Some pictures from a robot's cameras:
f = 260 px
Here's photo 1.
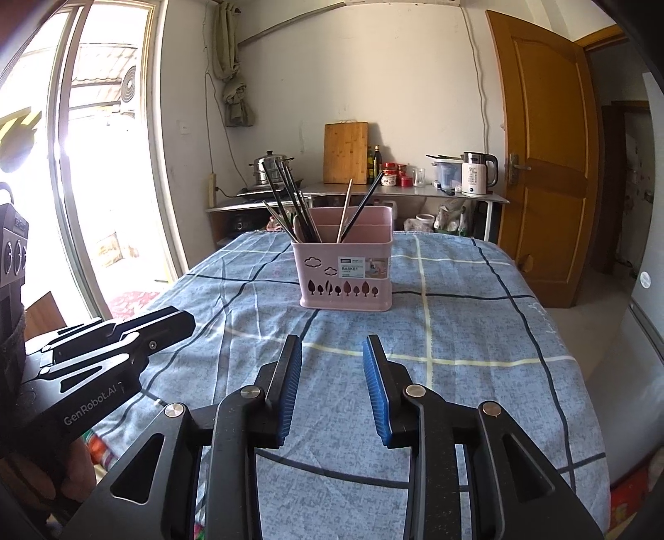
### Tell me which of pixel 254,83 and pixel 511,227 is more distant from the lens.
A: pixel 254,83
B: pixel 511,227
A

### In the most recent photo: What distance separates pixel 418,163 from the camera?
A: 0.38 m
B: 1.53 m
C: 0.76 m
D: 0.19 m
B

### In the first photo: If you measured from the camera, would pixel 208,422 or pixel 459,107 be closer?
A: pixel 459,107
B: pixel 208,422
B

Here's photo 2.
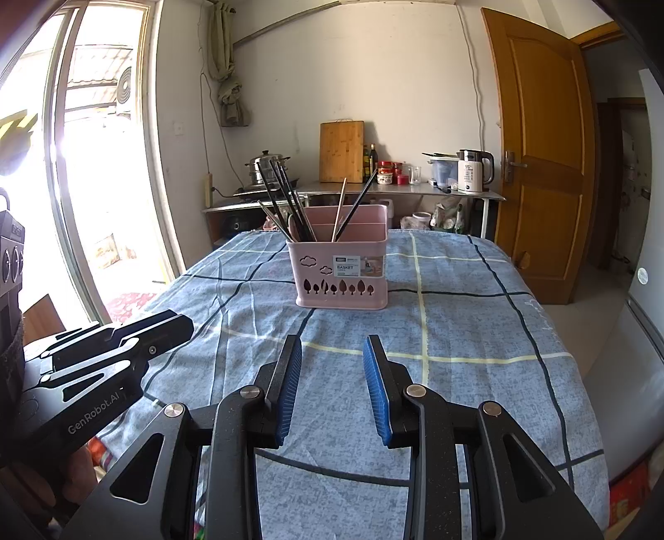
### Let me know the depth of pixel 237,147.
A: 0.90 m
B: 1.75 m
B

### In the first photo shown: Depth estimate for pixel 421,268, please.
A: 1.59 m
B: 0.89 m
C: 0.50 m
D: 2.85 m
C

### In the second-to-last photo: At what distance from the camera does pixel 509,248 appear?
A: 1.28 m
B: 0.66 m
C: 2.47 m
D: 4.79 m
A

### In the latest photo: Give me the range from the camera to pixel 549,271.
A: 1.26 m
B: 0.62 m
A

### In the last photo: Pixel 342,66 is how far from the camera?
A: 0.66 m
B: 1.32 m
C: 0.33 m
B

